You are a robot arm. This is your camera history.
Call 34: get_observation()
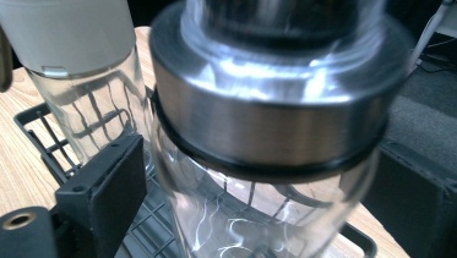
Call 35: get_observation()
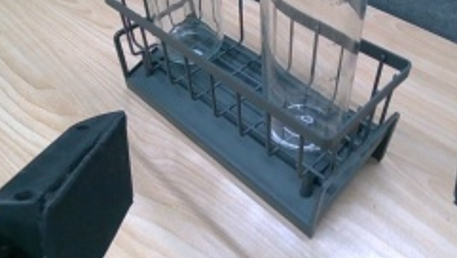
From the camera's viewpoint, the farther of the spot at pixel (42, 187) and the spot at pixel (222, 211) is the spot at pixel (222, 211).
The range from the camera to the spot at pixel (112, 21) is four hundred eighty-eight millimetres.
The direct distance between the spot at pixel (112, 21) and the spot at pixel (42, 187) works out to four hundred fifty-six millimetres.
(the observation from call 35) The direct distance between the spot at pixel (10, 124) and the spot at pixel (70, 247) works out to three hundred fifty-seven millimetres.
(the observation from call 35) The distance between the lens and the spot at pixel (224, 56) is three hundred seventy-four millimetres.
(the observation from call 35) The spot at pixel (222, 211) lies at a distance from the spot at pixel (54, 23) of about three hundred twenty-eight millimetres.
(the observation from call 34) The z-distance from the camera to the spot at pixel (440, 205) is sixty-five millimetres.
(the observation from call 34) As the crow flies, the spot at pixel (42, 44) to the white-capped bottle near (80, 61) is seventeen millimetres.
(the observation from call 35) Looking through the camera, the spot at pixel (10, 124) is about three hundred eighty-four millimetres away.
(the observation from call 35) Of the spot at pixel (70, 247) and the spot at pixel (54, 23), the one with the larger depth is the spot at pixel (54, 23).
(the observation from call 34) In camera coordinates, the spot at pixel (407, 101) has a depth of one thousand four hundred forty millimetres.
